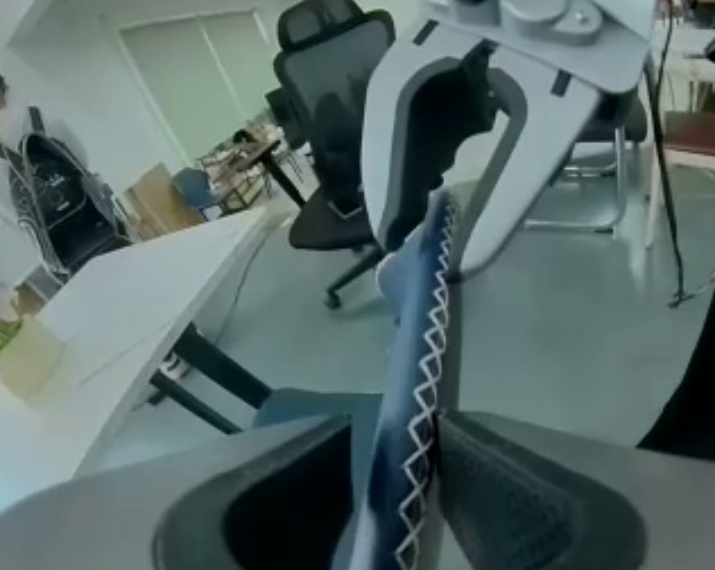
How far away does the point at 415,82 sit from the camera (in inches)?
5.61

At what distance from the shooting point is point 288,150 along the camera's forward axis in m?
4.148

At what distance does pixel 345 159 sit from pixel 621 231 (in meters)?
1.204

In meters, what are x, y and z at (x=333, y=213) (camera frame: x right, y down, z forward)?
(-0.090, -0.262, 1.240)

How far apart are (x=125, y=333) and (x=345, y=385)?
89.3cm

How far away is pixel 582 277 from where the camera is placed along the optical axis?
43.16 inches

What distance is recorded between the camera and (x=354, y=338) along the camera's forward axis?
138.9 centimetres

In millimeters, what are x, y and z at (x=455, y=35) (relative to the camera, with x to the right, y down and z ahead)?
(44, -118, 131)

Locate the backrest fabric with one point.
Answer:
(410, 363)

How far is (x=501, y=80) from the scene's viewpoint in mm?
127

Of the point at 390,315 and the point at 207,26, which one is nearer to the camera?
the point at 390,315

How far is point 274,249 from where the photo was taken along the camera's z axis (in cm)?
234.3

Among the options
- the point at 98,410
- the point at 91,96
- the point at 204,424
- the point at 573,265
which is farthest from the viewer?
the point at 91,96

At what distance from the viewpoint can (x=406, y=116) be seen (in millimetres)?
146

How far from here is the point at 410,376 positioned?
0.111 m

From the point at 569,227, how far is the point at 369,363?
3.282ft

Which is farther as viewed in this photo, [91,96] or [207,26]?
[207,26]

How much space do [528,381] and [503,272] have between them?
498 mm
